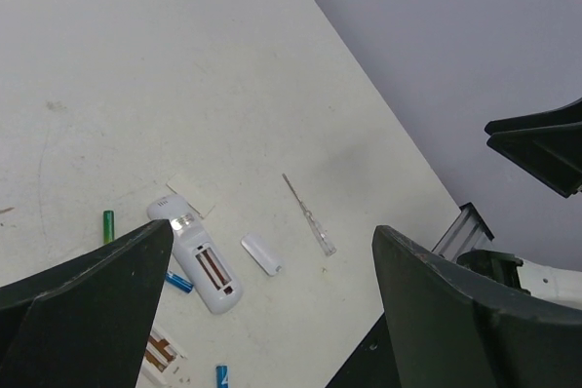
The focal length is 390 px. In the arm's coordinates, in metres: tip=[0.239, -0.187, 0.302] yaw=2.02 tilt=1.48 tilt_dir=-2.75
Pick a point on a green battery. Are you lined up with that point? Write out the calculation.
Green battery: at (108, 214)
Where the gripper would land if it went straight down: (109, 346)
Gap right in the image ≈ -0.034 m
Gap up in the image ≈ 0.122 m
Image right, in the arm's axes = (cos(yaw), sin(yaw)) = (cos(2.02), sin(2.02)) = (-0.434, 0.901)
Image up, in the arm's axes = (-sin(yaw), cos(yaw)) = (-0.901, -0.434)
Move = gap right · image right + gap up · image up = -0.034 · (-0.434, 0.901) + 0.122 · (-0.901, -0.434) = (-0.095, -0.084) m
Goal = tip + move = (0.239, -0.187) + (-0.095, -0.084) = (0.144, -0.271) m
Length of the move = √((-0.095)² + (-0.084)²) = 0.127 m
Lined up (within 0.02 m)? 0.127 ≥ 0.02, so no
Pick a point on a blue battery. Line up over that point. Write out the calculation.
Blue battery: at (221, 368)
Where the gripper would land if it went straight down: (109, 346)
Gap right in the image ≈ 0.113 m
Gap up in the image ≈ -0.009 m
Image right, in the arm's axes = (cos(yaw), sin(yaw)) = (cos(2.02), sin(2.02)) = (-0.434, 0.901)
Image up, in the arm's axes = (-sin(yaw), cos(yaw)) = (-0.901, -0.434)
Move = gap right · image right + gap up · image up = 0.113 · (-0.434, 0.901) + (-0.009) · (-0.901, -0.434) = (-0.041, 0.106) m
Goal = tip + move = (0.239, -0.187) + (-0.041, 0.106) = (0.198, -0.081) m
Length of the move = √((-0.041)² + 0.106²) = 0.114 m
Lined up before moving (within 0.02 m)? 0.114 ≥ 0.02, so no
